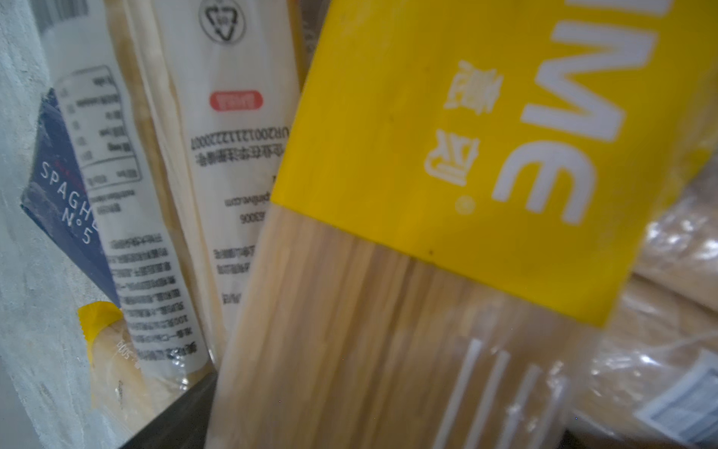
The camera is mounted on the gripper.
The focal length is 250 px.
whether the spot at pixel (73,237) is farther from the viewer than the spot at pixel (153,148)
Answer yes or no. yes
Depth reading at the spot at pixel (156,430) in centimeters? 5.7
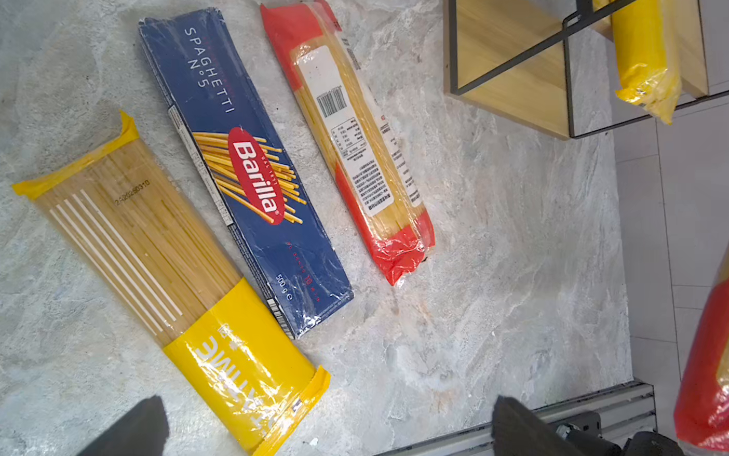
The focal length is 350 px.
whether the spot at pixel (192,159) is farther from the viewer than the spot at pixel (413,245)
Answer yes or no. no
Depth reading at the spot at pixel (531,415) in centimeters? 9.1
